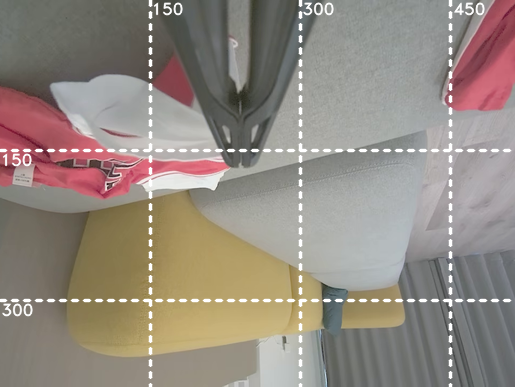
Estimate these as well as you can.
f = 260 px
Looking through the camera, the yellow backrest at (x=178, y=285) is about 0.649 m away.
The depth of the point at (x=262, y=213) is 0.657 m.
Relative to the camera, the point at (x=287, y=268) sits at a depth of 1.539 m.
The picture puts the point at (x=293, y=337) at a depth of 2.387 m.
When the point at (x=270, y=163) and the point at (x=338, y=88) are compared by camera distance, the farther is the point at (x=270, y=163).
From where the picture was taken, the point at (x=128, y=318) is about 0.566 m away.
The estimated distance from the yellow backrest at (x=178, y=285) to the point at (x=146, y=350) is 0.157 m.
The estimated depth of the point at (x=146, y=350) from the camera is 0.600 m.
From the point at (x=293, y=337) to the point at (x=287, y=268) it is 1.209 m.
